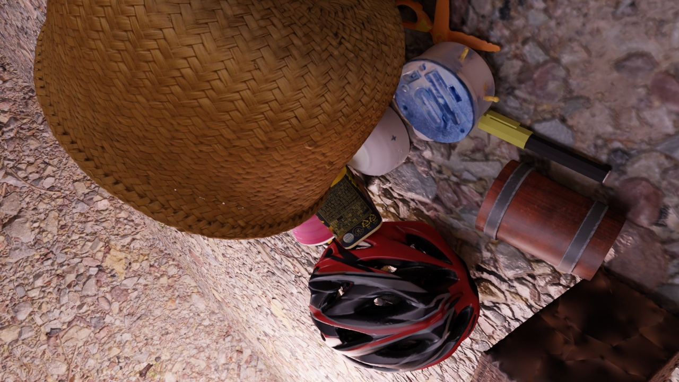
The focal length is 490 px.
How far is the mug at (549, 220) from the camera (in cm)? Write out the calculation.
Opposite edges: (488, 189), (609, 251)
Real size ≈ 13.4 cm
Size in the image = sqrt((609 - 488)^2 + (251 - 189)^2) = 136 px
Distance = focal length * real size / size in the image = 490 * 13.4 / 136 = 48.3 cm
